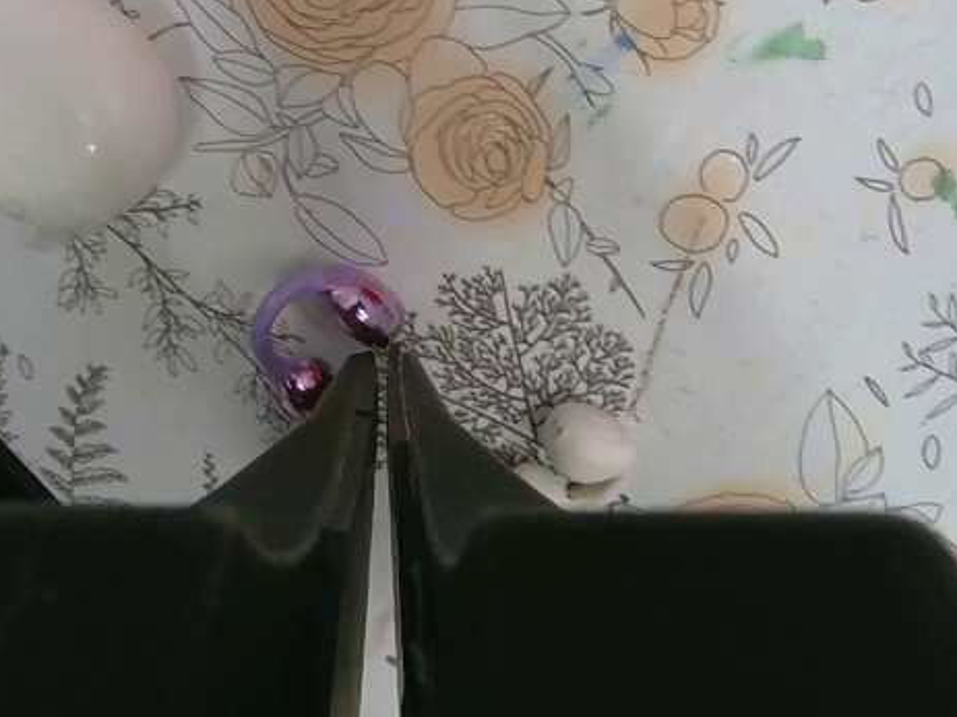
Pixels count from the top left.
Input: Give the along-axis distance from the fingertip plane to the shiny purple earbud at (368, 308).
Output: Roughly 1.1 centimeters.
